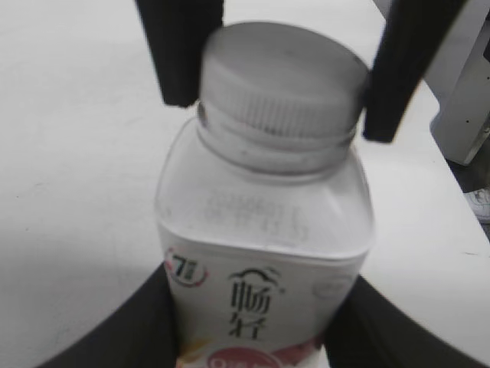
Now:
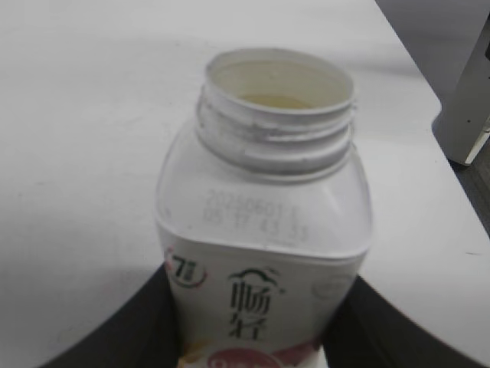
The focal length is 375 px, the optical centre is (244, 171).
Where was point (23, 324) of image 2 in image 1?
[20, 323]
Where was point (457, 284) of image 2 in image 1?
[455, 284]
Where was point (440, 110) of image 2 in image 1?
[438, 110]
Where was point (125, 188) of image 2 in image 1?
[123, 188]
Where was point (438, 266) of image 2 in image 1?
[436, 266]
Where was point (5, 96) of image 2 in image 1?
[5, 97]
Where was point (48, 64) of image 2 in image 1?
[48, 65]
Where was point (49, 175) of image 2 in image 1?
[48, 176]
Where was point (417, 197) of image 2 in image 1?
[415, 198]
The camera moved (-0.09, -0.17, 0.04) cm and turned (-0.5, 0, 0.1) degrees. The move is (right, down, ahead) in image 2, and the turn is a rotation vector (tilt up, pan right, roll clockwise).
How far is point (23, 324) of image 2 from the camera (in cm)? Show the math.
In image 1: (20, 323)
Lens distortion: small
Corrected for the turn = (20, 323) rotated by (0.5, 0, -0.1) degrees = (21, 320)
Shift in y = 320 − 324 = -4 px, too small to triangulate
Depth by eye ≈ 15.3 cm
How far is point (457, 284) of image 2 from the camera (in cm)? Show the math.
In image 1: (455, 284)
Lens distortion: small
Corrected for the turn = (455, 284) rotated by (0.5, 0, -0.1) degrees = (455, 280)
Shift in y = 280 − 284 = -4 px, too small to triangulate
Depth by eye ≈ 18.5 cm
